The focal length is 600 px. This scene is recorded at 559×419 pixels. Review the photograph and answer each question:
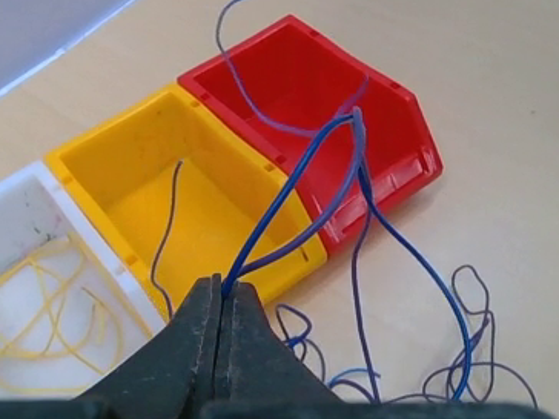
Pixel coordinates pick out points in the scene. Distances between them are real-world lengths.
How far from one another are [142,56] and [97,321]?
11.89 inches

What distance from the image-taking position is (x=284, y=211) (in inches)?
16.55

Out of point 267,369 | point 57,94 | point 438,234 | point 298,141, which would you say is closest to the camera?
point 267,369

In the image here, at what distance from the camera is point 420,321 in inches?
16.83

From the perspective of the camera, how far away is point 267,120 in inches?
21.47

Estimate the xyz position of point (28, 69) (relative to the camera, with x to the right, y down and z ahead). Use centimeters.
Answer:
(-26.1, -14.5, 61.4)

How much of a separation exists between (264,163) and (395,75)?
0.728ft

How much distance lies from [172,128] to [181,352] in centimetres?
41.1

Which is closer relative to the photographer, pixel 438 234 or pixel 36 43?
pixel 438 234

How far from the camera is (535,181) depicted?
0.497 metres

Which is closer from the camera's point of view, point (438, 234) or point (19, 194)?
point (19, 194)

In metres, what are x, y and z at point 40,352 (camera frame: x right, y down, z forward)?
(-0.172, 0.102, 0.420)

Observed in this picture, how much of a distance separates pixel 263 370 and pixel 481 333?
1.207 ft

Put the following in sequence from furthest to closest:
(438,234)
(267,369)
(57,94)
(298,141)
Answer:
(57,94), (298,141), (438,234), (267,369)

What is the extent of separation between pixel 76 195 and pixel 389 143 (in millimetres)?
248

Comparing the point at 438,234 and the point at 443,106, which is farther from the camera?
the point at 443,106

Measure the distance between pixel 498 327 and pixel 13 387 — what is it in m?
0.340

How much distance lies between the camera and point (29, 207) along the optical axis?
1.442 ft

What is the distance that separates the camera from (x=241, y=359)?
0.091m

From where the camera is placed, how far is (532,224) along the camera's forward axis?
18.59 inches

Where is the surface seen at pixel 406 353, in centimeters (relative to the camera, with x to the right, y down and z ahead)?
(8.6, 9.9, 41.4)

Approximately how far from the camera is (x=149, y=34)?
637 mm

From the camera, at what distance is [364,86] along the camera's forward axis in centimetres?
47.8
